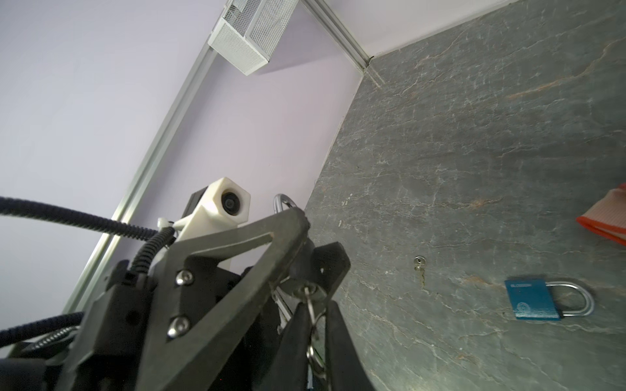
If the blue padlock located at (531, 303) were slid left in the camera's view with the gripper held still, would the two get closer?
Yes
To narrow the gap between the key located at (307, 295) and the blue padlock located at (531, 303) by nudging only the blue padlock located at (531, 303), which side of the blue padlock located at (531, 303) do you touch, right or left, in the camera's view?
Right
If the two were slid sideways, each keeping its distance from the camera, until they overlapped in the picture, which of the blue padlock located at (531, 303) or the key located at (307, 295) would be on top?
The key
